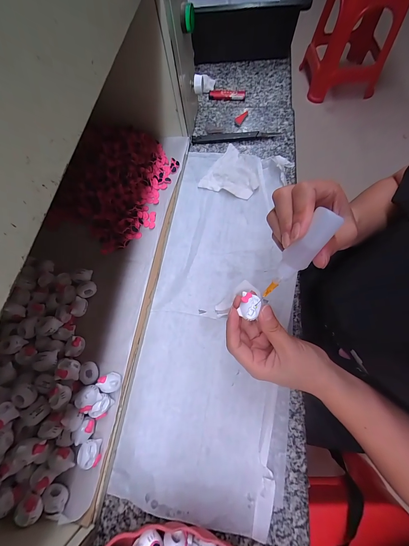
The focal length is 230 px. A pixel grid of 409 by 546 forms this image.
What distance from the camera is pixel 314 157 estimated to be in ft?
4.957

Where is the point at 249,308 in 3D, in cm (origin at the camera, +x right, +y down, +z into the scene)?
(4.3, 3.5, 21.7)

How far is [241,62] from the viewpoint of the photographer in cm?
50.4

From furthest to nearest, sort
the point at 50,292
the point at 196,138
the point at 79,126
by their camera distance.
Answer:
1. the point at 196,138
2. the point at 50,292
3. the point at 79,126

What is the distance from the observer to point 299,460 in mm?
253

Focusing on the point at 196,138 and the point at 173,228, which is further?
the point at 196,138

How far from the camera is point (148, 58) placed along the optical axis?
314 mm

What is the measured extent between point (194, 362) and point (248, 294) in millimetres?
131

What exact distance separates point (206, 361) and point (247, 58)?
0.629 m

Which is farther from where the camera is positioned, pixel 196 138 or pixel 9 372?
pixel 196 138

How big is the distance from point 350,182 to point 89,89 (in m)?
1.830

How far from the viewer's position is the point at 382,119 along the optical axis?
149.4 centimetres

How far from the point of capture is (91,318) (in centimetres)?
30.9

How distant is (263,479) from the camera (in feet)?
0.805

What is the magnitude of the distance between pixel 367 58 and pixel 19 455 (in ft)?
8.208

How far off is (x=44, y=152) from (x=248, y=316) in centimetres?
19.4

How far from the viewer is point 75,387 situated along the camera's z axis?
0.866 feet

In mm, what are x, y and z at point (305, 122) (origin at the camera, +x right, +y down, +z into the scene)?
(661, -989, 1481)

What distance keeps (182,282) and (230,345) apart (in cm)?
13.8

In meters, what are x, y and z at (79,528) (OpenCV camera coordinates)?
(-0.126, 0.256, 0.226)

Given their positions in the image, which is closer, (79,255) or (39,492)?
(39,492)

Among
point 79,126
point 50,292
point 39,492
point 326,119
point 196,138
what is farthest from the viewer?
point 326,119

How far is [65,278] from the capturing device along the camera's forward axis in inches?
12.61
